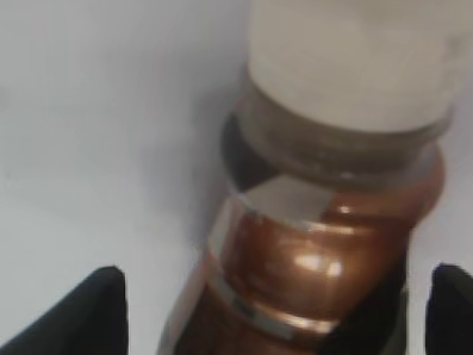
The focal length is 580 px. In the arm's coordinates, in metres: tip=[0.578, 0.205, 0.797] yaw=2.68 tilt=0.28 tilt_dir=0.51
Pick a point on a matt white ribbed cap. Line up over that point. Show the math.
Matt white ribbed cap: at (359, 36)
Going straight down, the gripper lands at: (276, 309)
Offset right in the picture ~ 0.011 m
Offset up in the picture ~ 0.066 m
Picture right, in the arm's axes = (cos(yaw), sin(yaw)) = (cos(2.68), sin(2.68)) = (-0.895, 0.445)
Picture up, in the arm's axes = (-sin(yaw), cos(yaw)) = (-0.445, -0.895)
Move = offset right * picture right + offset up * picture up = 0.011 * (-0.895, 0.445) + 0.066 * (-0.445, -0.895) = (-0.039, -0.054) m
New position = tip + move = (0.578, 0.205) + (-0.039, -0.054) = (0.539, 0.151) m
Distance to move = sqrt((-0.039)**2 + (-0.054)**2) = 0.067 m
Already lined up (within 0.02 m)? 0.067 >= 0.02, so no
